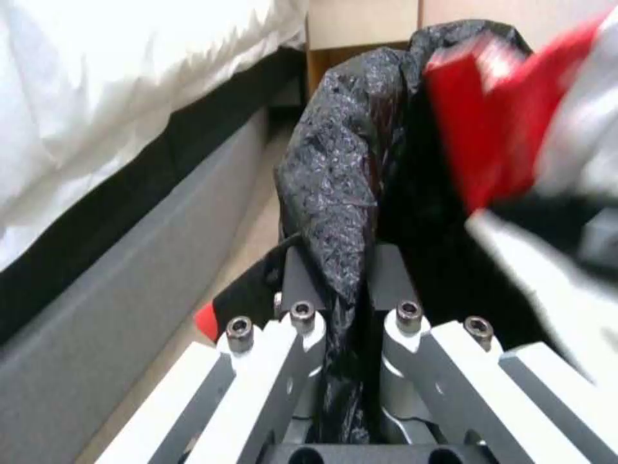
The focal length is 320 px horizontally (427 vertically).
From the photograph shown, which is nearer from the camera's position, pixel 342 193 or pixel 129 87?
pixel 342 193

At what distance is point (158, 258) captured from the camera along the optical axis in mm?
570

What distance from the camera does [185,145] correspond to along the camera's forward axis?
654 mm

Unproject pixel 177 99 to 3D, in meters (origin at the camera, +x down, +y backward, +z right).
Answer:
(-0.187, -0.575, -0.241)

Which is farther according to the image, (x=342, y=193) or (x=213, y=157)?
(x=213, y=157)

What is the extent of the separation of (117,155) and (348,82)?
0.445 m

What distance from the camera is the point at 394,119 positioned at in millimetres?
140

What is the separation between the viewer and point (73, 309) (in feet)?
1.412

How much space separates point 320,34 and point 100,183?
0.874m

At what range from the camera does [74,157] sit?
38.9 cm

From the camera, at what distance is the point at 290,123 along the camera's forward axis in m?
1.506

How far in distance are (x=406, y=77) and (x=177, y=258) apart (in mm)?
574

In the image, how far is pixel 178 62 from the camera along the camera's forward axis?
0.525m

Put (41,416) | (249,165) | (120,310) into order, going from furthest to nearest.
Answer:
(249,165)
(120,310)
(41,416)

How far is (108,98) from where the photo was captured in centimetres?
41.3

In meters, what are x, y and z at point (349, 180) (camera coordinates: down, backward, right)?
(-0.015, -0.113, 0.014)

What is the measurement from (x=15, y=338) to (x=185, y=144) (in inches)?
14.77

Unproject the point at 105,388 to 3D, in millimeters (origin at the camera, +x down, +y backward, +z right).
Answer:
(181, -497, -323)

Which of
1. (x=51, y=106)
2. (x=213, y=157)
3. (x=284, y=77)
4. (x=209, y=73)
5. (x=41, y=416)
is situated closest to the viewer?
(x=51, y=106)

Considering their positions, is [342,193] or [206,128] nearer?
[342,193]

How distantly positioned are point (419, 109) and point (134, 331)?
0.548 metres

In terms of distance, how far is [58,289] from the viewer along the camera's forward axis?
424mm

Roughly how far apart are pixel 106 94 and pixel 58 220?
0.448ft
